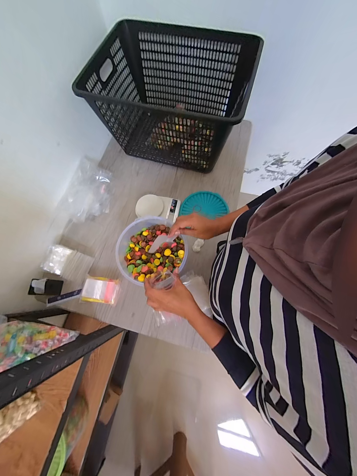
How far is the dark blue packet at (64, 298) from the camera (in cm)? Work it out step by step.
Edge pixels: (46, 303), (81, 293)
Physical size ≈ 13.8 cm
Apparent size = √((81 − 46)² + (303 − 293)²) = 36 px
Focal length ≈ 170 px
Depth = focal length × physical size ÷ apparent size = 170 × 13.8 ÷ 36 = 65.2 cm
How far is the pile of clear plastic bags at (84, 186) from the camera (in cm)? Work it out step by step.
Edge pixels: (98, 163), (69, 219)
Physical size ≈ 27.0 cm
Apparent size = √((98 − 69)² + (219 − 163)²) = 63 px
Depth = focal length × physical size ÷ apparent size = 170 × 27.0 ÷ 63 = 72.9 cm
